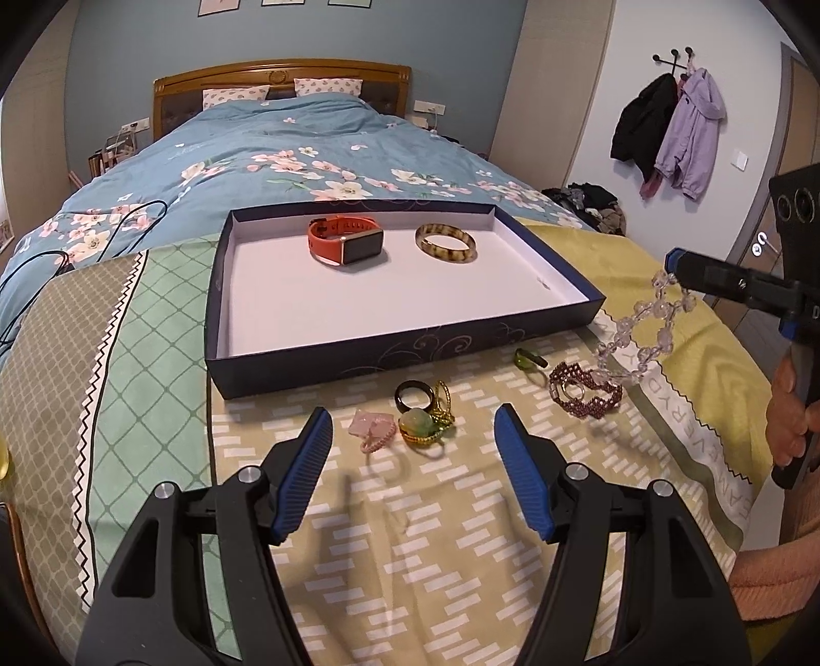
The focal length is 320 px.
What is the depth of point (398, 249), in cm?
29.0
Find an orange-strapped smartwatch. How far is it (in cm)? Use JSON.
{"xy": [346, 245], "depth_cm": 24.1}
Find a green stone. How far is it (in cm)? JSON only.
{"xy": [422, 427], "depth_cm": 15.2}
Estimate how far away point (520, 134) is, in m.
2.042
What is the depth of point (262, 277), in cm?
22.6
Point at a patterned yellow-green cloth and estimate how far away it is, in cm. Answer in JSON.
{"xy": [389, 537], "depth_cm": 11.5}
